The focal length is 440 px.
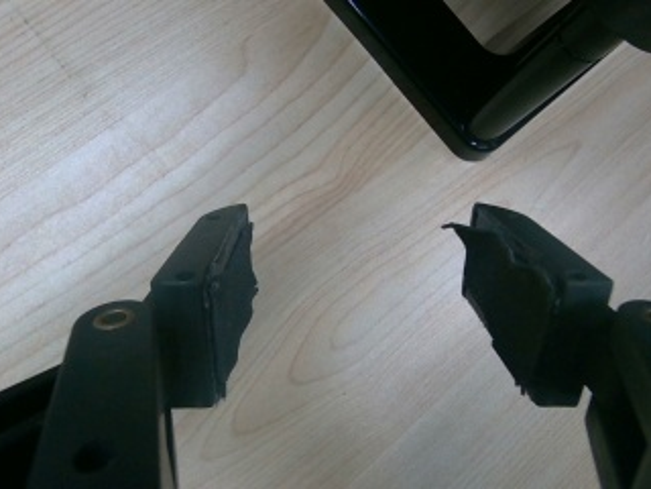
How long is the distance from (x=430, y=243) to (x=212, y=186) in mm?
97

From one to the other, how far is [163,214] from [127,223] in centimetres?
1.5

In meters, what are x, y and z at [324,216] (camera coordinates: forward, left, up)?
(0.191, 0.001, 0.012)

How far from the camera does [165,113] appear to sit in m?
0.189

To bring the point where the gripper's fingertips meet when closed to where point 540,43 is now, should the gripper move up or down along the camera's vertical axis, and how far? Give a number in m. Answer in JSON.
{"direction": "up", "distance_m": 0.072}

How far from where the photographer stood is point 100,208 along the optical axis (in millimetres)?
180

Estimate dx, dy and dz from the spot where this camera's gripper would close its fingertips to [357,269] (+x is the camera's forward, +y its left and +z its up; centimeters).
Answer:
(7.6, -0.3, -0.3)

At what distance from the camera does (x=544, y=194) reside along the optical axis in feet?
0.675

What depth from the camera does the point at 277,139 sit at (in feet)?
0.636

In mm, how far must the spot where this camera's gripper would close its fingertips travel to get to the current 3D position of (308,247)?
77

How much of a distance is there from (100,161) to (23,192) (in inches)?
1.26

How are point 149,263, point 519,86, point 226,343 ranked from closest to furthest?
point 226,343, point 519,86, point 149,263

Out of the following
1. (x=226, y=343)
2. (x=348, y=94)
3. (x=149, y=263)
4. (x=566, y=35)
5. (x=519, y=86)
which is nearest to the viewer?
(x=226, y=343)

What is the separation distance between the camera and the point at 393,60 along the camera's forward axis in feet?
0.649

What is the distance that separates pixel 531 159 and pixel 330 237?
4.09 inches

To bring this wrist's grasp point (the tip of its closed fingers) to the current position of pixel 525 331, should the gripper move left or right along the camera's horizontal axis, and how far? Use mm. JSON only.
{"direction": "right", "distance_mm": 28}

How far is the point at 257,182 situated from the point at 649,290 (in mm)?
189

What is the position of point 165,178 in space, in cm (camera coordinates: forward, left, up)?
(18.6, 6.7, 2.8)

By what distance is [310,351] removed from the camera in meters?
0.182

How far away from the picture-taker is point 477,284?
4.26 inches

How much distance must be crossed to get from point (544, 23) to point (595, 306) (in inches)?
7.38

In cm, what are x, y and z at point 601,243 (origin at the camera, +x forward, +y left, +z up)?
(20.6, -13.0, 0.0)

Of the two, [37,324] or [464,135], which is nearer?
[37,324]

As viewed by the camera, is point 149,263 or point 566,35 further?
point 149,263

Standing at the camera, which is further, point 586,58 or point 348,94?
point 348,94

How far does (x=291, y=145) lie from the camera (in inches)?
7.64

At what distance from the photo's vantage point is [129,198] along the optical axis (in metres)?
0.183
